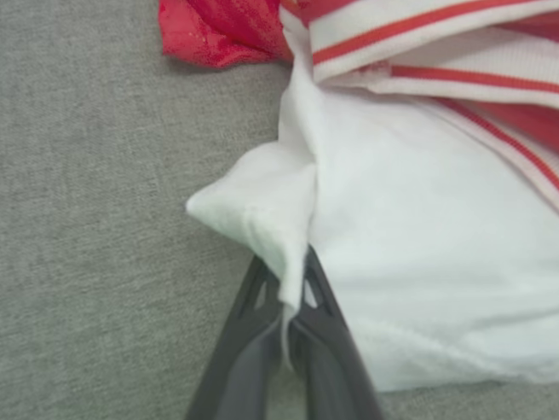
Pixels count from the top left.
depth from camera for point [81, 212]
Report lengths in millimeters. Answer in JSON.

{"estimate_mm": 123}

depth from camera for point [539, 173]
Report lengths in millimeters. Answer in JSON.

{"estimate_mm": 118}

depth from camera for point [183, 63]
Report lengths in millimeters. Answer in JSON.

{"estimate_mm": 151}

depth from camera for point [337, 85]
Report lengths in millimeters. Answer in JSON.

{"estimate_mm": 127}

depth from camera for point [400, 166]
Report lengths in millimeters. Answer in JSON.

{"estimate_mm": 114}

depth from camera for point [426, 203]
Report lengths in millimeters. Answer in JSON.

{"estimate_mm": 112}

